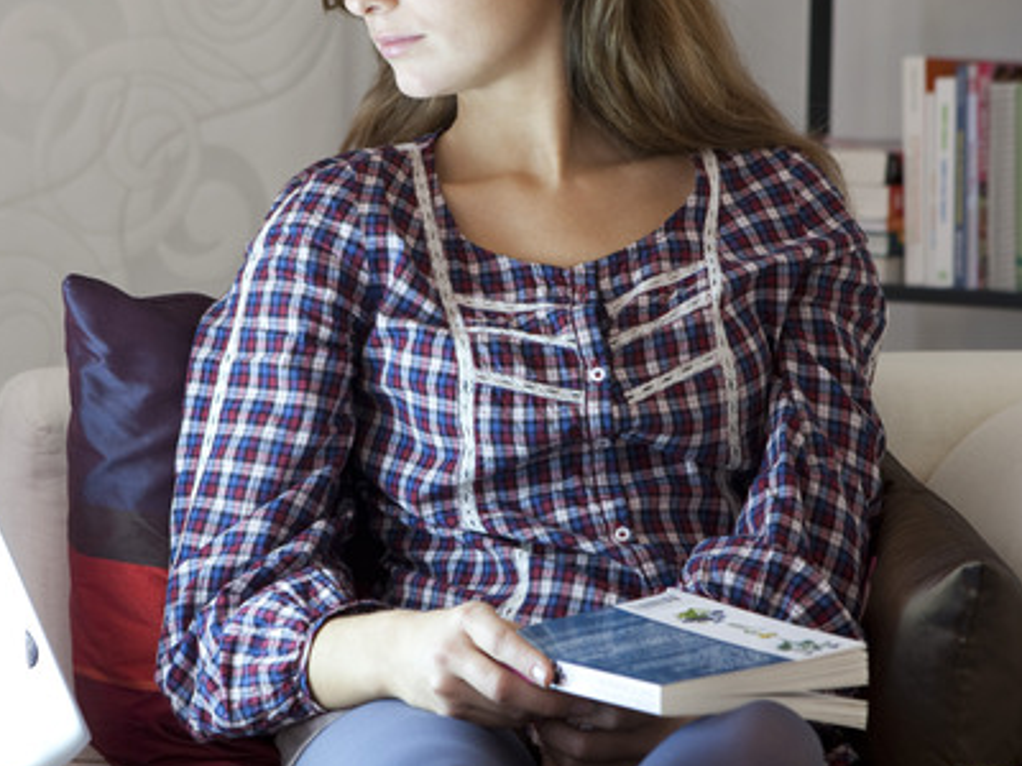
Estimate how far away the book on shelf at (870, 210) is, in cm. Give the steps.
Edge pixels: (844, 139), (901, 282)
True size ≈ 20.3 cm
Size in the image = √((901 - 844)² + (282 - 139)²) = 154 px
Focal length ≈ 2130 px
Depth = focal length · true size / size in the image = 2130 · 20.3 / 154 = 280.8 cm
